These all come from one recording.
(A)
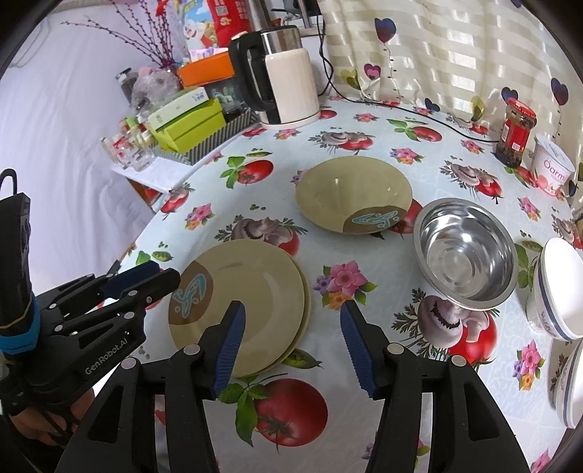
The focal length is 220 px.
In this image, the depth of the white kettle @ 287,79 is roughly 35.5 cm.
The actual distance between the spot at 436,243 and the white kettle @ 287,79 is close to 39.7 cm.
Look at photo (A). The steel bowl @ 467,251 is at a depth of 19.9 cm.
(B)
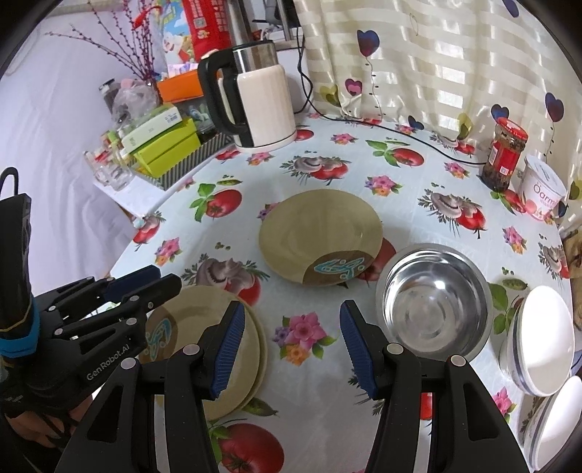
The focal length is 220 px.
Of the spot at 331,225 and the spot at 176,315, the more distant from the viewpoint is the spot at 331,225.
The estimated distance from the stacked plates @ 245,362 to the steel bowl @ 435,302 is 20.5 cm.
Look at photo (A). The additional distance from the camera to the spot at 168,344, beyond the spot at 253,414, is 5.8 cm.
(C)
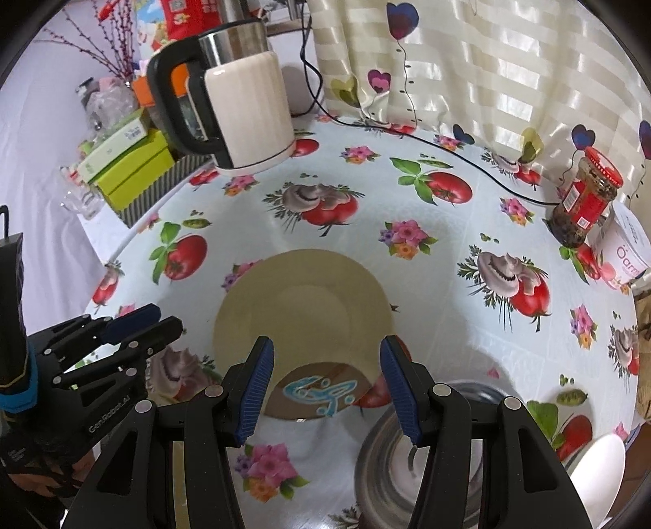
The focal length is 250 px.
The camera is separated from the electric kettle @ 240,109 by 26.5 cm.
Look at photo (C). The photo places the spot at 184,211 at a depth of 32.4 cm.
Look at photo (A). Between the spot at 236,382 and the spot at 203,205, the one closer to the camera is the spot at 236,382.
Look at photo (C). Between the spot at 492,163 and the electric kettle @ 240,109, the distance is 39.3 cm.
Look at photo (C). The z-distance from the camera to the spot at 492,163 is 31.4 cm.
